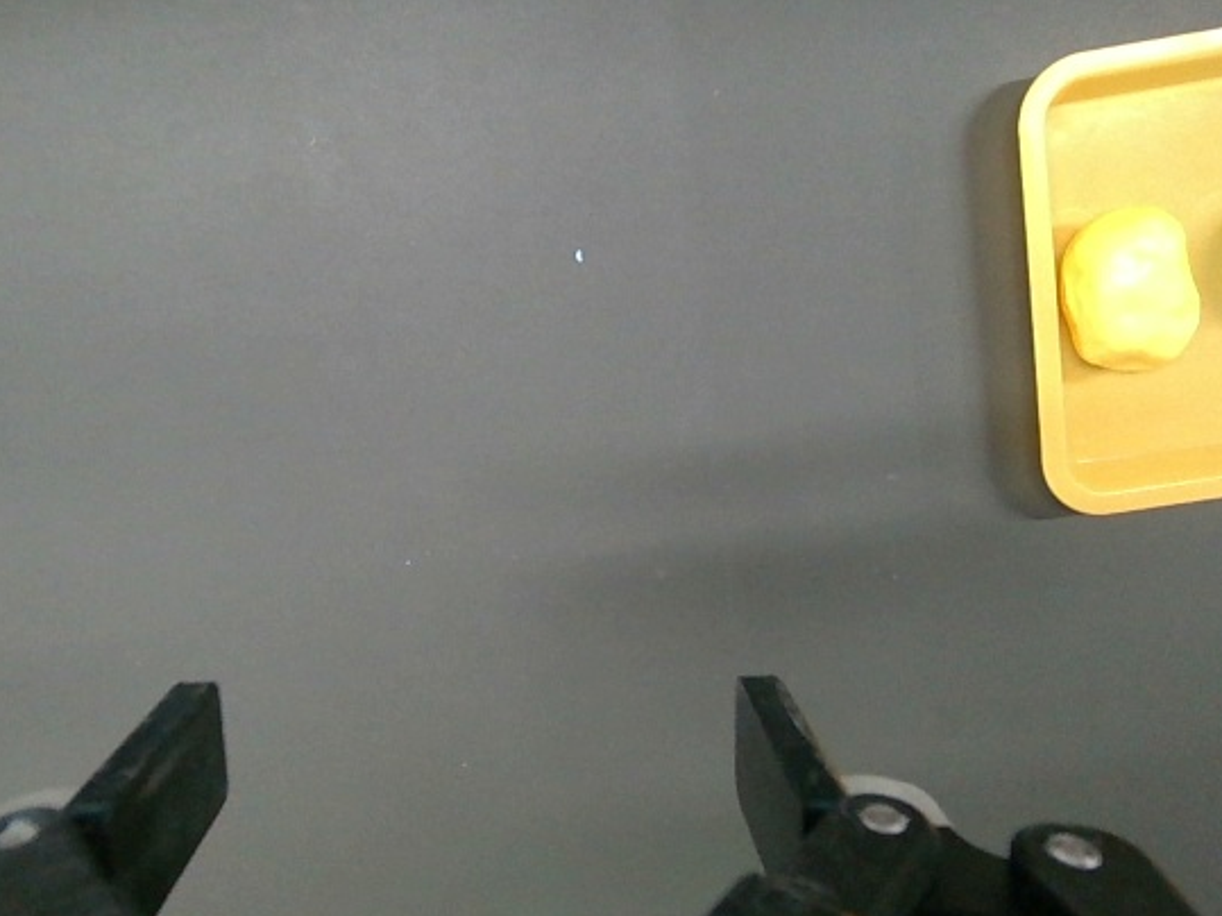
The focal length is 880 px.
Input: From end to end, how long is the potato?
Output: 8.8cm
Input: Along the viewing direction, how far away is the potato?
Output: 46.6cm
